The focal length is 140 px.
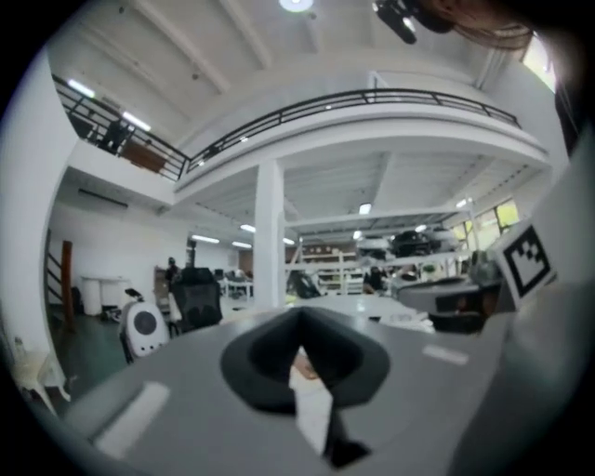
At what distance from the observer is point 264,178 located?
58.30 inches

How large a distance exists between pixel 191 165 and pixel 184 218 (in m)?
1.666

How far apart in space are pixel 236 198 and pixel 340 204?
242.1 cm

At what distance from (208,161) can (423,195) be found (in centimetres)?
451.2

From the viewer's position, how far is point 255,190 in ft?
8.362

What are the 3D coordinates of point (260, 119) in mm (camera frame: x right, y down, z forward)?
(-688, -2139, 2026)

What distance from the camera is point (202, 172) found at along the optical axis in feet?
6.329

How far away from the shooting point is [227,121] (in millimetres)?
3434

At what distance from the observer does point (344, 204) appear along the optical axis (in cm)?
331.5

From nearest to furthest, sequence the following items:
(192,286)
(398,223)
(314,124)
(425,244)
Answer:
(425,244) < (192,286) < (314,124) < (398,223)

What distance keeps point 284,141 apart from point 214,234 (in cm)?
503.8

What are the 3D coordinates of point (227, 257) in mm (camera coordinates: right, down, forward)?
(-3461, 963, 6287)

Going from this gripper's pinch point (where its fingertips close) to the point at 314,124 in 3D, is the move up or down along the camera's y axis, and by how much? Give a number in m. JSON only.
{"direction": "up", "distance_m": 1.326}

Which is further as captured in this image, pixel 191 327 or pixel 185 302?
pixel 185 302

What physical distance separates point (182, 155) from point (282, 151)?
9.652ft

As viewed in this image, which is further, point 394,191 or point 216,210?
point 216,210

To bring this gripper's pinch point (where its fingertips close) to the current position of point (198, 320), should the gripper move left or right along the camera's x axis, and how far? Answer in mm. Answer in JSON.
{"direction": "left", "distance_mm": 960}

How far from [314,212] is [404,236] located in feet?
9.393

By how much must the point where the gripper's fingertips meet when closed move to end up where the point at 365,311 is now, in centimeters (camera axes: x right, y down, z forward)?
(54.1, 55.5, 90.0)

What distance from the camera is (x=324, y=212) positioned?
3.794 m

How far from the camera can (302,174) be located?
2.179 metres

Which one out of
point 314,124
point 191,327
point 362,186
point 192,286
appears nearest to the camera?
point 191,327

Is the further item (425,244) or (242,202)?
(242,202)

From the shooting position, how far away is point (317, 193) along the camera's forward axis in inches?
112.57

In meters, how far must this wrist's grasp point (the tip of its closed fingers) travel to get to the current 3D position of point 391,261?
1.156

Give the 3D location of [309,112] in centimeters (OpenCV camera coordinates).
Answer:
(15.3, -191.1, 170.9)

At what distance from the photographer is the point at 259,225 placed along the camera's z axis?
137.7cm
